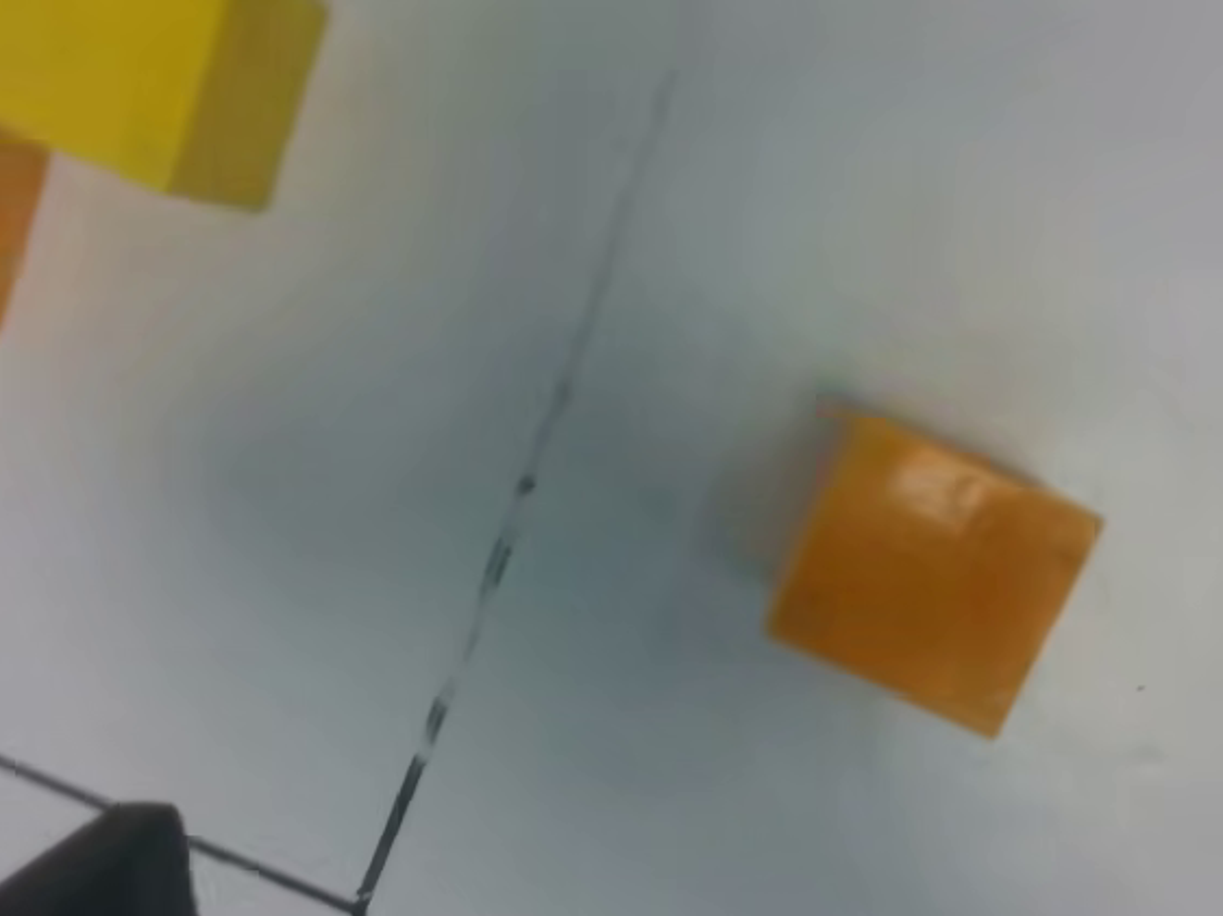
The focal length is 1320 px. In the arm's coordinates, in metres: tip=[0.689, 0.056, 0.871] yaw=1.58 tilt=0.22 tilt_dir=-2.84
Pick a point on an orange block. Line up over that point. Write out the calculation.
Orange block: at (932, 571)
Where the gripper would land: (746, 565)
Offset right in the picture ~ 0.029 m
Offset up in the picture ~ 0.008 m
Picture right, in the arm's axes = (cos(yaw), sin(yaw)) = (cos(1.58), sin(1.58)) = (-0.009, 1.000)
Picture up, in the arm's axes = (-sin(yaw), cos(yaw)) = (-1.000, -0.009)
Move = offset right * picture right + offset up * picture up = 0.029 * (-0.009, 1.000) + 0.008 * (-1.000, -0.009) = (-0.008, 0.029) m
Goal = tip + move = (0.689, 0.056) + (-0.008, 0.029) = (0.681, 0.085) m
Distance to move = sqrt((-0.008)**2 + 0.029**2) = 0.030 m
Lined up to begin with (within 0.02 m)? 0.030 >= 0.02, so no
